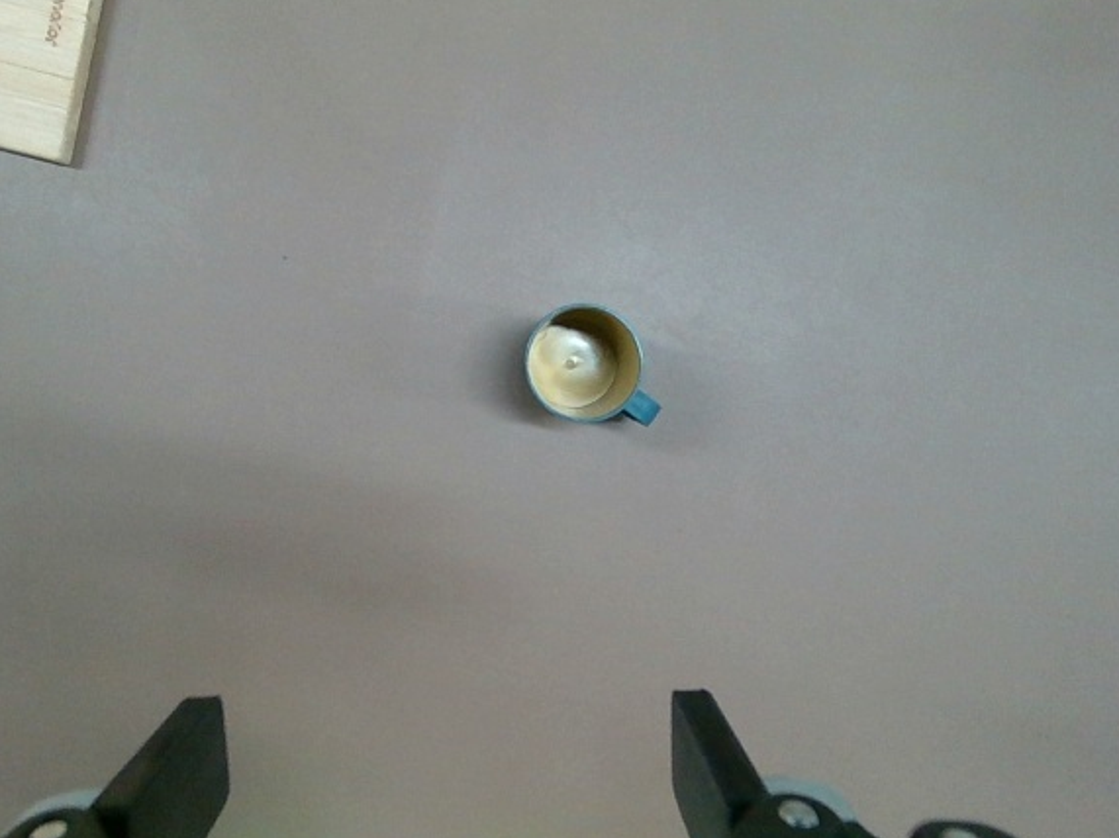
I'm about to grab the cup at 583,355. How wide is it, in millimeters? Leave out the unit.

93

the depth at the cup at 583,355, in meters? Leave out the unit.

0.619

